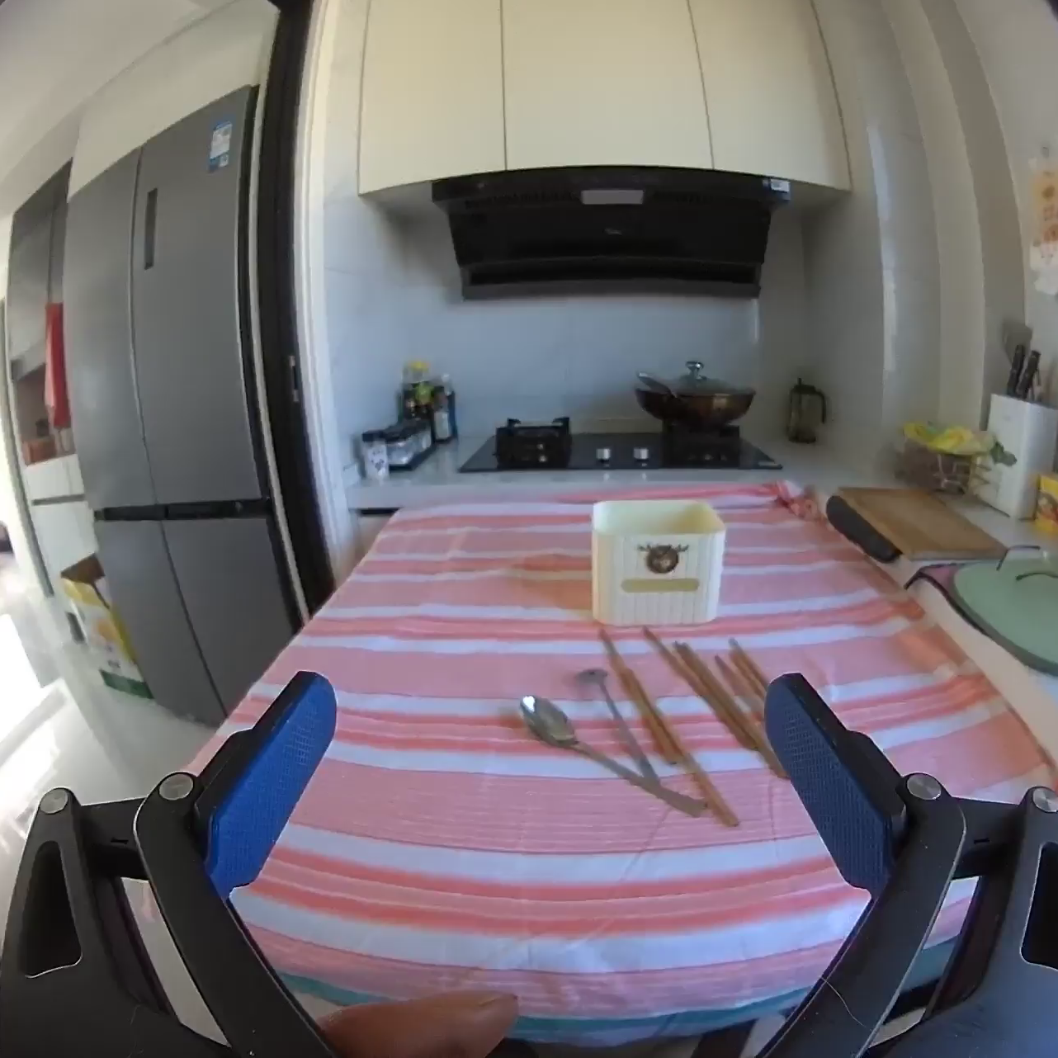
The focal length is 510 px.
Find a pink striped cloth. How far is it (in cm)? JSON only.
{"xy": [445, 851], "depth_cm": 32.4}
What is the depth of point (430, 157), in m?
0.977
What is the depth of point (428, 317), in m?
1.484
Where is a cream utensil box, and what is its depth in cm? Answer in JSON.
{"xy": [656, 553], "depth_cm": 58.7}
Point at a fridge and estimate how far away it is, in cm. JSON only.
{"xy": [156, 314], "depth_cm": 90.3}
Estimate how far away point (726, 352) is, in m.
1.458
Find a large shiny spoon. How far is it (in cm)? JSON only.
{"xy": [545, 720], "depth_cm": 46.6}
